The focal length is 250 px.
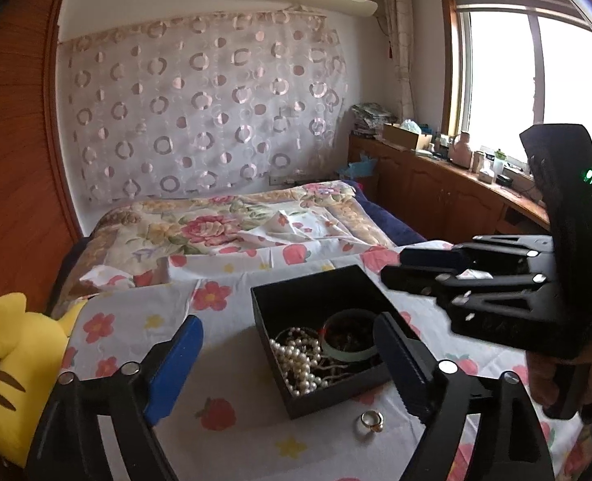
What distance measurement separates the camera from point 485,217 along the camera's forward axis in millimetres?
1072

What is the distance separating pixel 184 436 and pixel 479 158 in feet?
5.89

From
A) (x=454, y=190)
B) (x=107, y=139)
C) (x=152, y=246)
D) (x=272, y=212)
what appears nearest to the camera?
(x=152, y=246)

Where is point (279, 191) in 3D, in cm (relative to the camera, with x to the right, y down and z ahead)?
(-9.1, -26.8, 135.2)

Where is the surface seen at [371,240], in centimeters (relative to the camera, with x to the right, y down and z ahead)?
(30.1, -0.2, 96.3)

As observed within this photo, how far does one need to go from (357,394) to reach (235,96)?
1953 millimetres

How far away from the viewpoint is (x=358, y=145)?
6.669 ft

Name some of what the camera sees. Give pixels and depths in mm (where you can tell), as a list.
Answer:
- gold pearl ring (372,420)
- green bangle (349,355)
- yellow plush toy (13,364)
- black open box (314,289): 274 mm
- floral quilt (216,226): 1042 mm
- white pearl necklace (300,360)

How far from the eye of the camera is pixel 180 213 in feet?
3.66

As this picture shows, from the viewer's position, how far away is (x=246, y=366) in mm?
228

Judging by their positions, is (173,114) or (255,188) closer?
(173,114)

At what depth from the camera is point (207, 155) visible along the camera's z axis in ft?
5.85

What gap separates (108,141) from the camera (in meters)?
1.39

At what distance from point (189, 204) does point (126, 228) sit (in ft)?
1.23

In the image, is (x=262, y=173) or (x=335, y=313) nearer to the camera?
(x=335, y=313)

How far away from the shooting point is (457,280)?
118 millimetres

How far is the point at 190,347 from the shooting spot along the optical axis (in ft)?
0.30

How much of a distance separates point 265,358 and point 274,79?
1.97 metres
